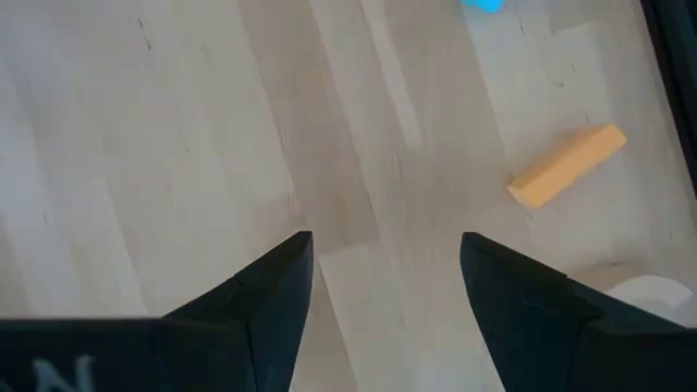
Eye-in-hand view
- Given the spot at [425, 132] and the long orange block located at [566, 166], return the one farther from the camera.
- The spot at [425, 132]
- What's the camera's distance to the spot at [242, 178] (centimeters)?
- 25.1 centimeters
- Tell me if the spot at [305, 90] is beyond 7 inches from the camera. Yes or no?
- Yes
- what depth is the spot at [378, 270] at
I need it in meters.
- 0.245 meters
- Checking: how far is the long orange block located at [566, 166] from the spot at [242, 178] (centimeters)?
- 20.6 centimeters
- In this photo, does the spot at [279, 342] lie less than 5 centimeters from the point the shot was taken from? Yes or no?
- No
